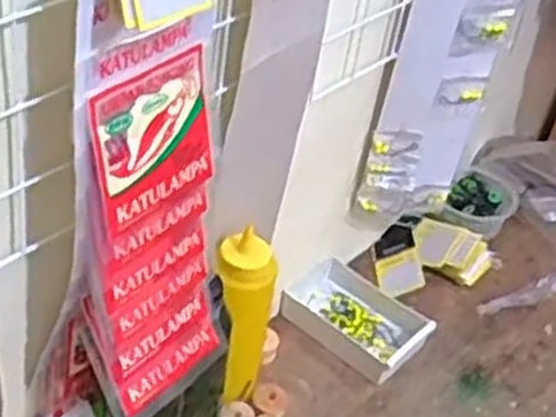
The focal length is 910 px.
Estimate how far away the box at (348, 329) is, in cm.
95.7
